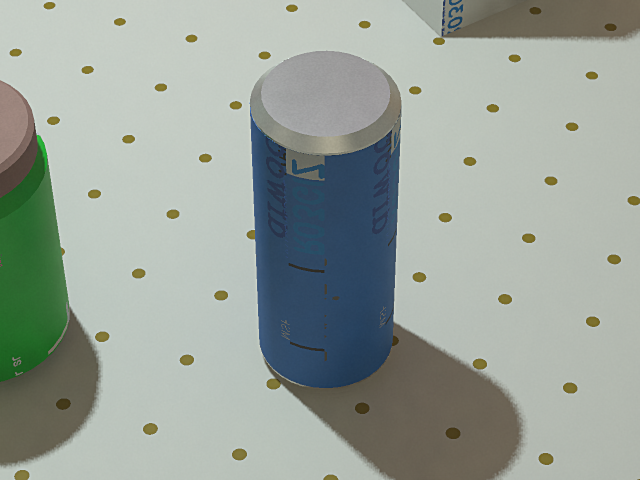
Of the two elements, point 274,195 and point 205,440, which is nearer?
point 274,195

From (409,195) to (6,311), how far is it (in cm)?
19.3

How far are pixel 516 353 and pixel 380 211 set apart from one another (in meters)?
0.110

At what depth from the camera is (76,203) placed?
31.77 inches

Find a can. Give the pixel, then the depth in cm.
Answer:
(325,216), 66.1 cm

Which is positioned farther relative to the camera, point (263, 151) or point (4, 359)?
point (4, 359)

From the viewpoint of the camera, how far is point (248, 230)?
79.5 centimetres

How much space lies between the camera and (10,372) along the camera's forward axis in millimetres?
729

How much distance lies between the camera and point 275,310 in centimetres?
70.9

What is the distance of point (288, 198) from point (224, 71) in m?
0.219

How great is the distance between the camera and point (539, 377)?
29.09 inches

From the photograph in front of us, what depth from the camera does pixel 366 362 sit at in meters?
0.726

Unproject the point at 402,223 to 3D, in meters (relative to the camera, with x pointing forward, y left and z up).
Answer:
(0.798, -0.035, 0.007)

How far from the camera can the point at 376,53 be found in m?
0.875

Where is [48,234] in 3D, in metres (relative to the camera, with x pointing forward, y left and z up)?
(0.705, 0.102, 0.002)

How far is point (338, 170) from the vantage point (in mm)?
645

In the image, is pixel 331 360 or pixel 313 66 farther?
pixel 331 360

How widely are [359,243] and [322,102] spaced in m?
0.056
